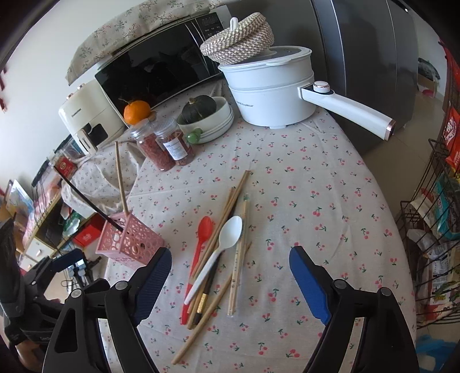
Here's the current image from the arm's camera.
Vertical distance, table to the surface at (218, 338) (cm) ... 0.0
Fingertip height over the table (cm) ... 12.9
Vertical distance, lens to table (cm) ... 24.9
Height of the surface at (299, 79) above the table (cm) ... 12.5
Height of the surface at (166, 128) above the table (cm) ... 11.8
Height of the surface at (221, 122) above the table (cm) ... 4.6
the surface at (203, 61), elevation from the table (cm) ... 19.2
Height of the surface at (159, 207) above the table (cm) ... 0.0
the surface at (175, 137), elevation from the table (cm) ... 8.3
